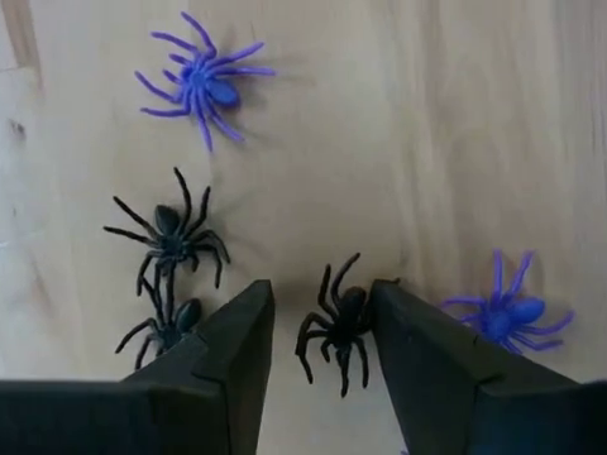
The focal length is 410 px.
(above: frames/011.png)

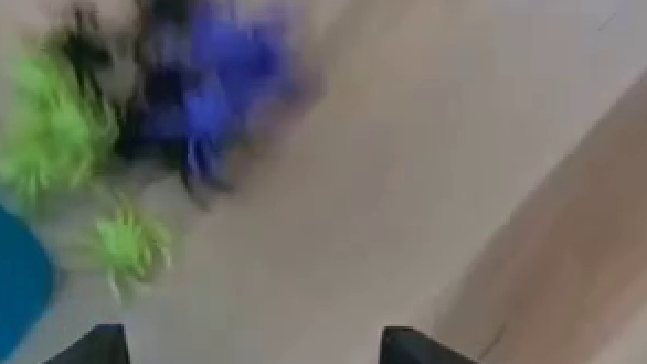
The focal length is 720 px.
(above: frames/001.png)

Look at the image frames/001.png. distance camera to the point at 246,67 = 194 millimetres
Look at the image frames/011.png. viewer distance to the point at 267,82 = 93 millimetres
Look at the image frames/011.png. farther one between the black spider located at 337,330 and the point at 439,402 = the black spider located at 337,330
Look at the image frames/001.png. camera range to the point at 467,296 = 205 millimetres
